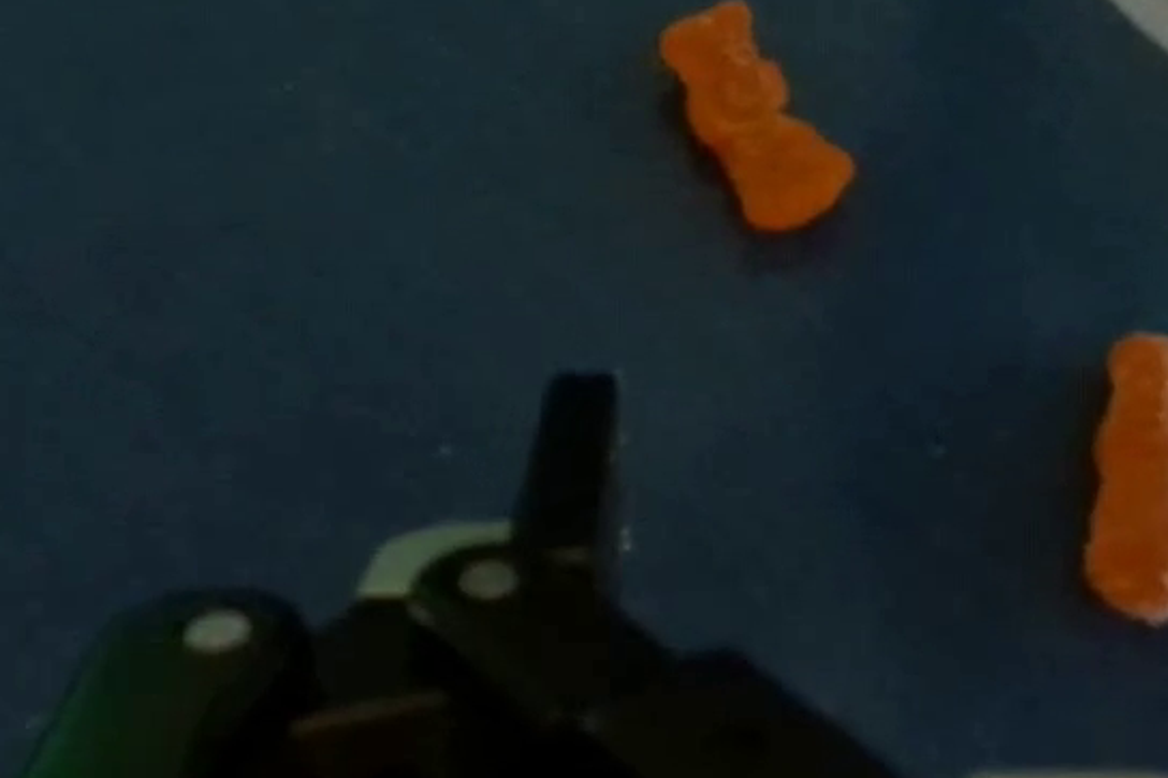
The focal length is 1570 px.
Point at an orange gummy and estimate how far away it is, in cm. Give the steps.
Position in the image: (1143, 486)
Endpoints: (1142, 334), (1142, 622)
Size in pixels = 622 - 334 = 288 px
Real size ≈ 3.2 cm
Distance from the camera = focal length * real size / size in pixels = 1570 * 3.2 / 288 = 17.4 cm
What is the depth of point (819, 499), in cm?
17.6
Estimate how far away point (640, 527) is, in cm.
17.5
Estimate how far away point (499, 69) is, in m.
0.190
